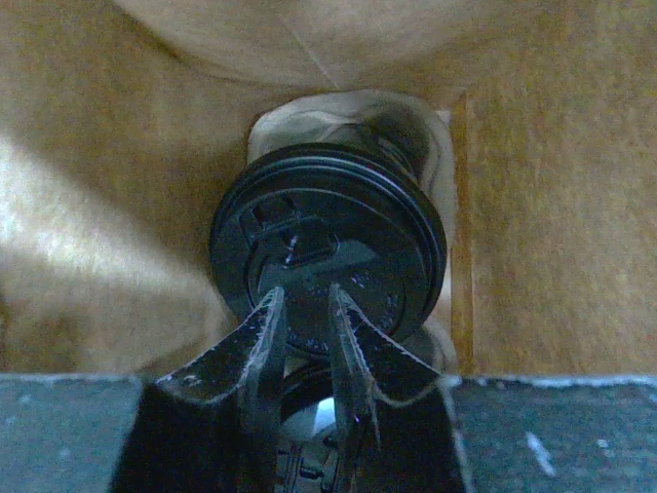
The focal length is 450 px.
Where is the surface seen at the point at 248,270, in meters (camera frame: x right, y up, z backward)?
(-0.030, -0.009, -0.167)

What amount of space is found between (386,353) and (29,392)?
2.66 inches

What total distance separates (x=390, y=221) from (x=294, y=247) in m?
0.036

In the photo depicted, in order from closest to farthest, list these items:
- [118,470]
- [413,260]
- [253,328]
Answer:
[118,470] < [253,328] < [413,260]

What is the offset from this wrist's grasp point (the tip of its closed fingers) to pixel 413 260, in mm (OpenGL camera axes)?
(37, 12, -6)

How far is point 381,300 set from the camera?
0.163 metres

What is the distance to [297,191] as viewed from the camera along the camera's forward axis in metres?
0.152

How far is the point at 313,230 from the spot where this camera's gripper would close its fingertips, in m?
0.024

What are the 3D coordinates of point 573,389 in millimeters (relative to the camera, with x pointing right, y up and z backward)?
(18, -11, -34)

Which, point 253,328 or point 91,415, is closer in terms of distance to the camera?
point 91,415

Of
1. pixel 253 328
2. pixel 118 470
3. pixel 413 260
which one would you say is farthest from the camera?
pixel 413 260

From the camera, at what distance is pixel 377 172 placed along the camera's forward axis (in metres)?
0.154

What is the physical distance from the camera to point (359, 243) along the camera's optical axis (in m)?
0.156

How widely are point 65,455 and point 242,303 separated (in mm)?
145

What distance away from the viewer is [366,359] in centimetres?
8.6

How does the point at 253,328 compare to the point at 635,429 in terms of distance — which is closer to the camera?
the point at 635,429

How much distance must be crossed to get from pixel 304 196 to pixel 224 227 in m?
0.033

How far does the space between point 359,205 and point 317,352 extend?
62mm

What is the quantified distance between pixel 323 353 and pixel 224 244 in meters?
0.057

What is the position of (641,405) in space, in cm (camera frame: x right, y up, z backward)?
(2.3, -1.2, -3.3)

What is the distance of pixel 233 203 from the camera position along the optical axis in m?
0.162

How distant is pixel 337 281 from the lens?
0.535ft

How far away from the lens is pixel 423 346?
21.4cm

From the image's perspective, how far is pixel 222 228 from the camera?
0.537 ft

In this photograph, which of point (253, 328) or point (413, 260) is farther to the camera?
point (413, 260)
